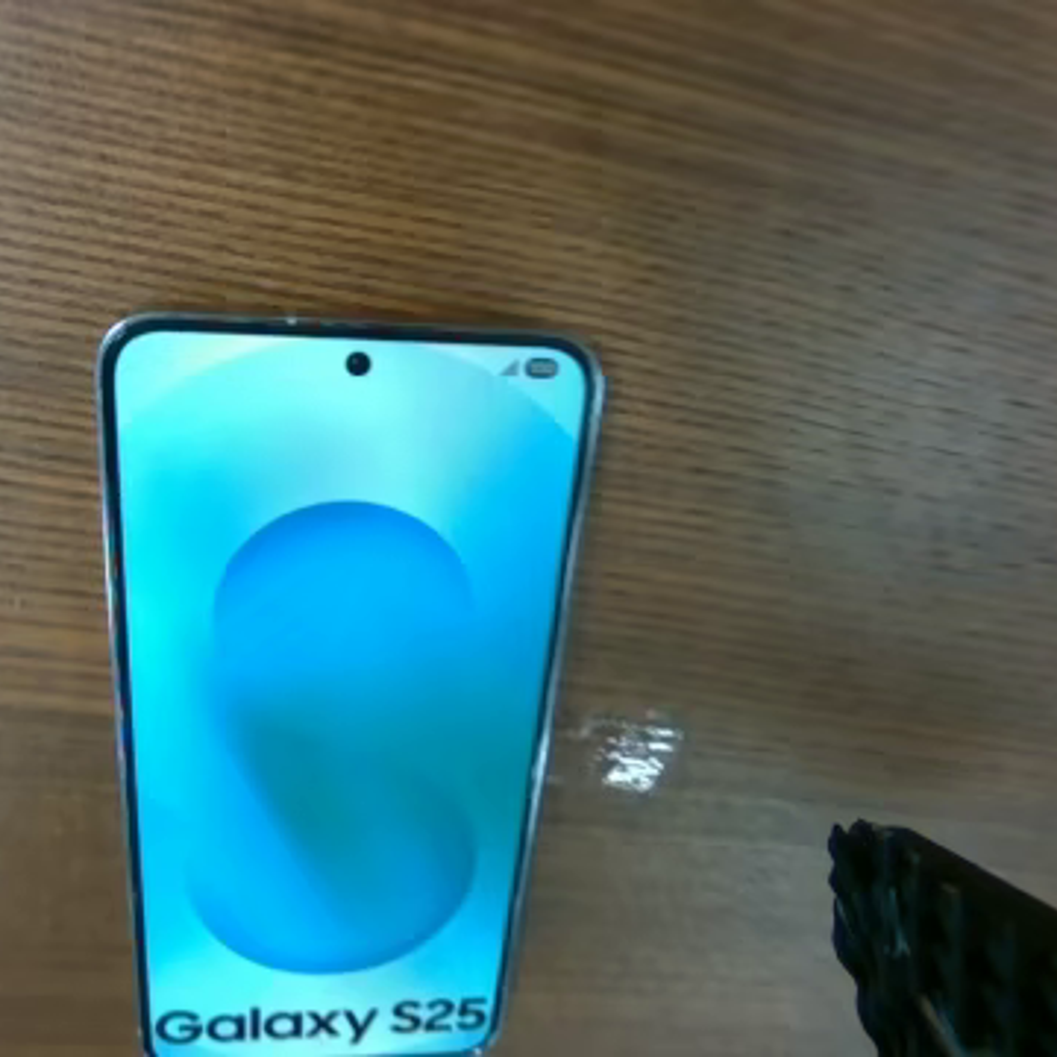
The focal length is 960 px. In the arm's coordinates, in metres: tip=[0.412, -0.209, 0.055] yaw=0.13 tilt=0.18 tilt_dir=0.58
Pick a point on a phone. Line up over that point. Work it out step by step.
Phone: pixel (344, 459)
Where the gripper would land: (351, 614)
Gap right in the image ≈ -0.001 m
Gap up in the image ≈ 0.025 m
Image right, in the arm's axes = (cos(yaw), sin(yaw)) = (cos(0.13), sin(0.13)) = (0.992, 0.130)
Image up, in the arm's axes = (-sin(yaw), cos(yaw)) = (-0.130, 0.992)
Move = gap right × image right + gap up × image up = -0.001 × (0.992, 0.130) + 0.025 × (-0.130, 0.992) = (-0.004, 0.025) m
Goal = tip + move = (0.412, -0.209) + (-0.004, 0.025) = (0.408, -0.184) m
Distance to move = √((-0.004)² + 0.025²) = 0.025 m
Lined up before moving (within 0.02 m)? 0.025 ≥ 0.02, so no
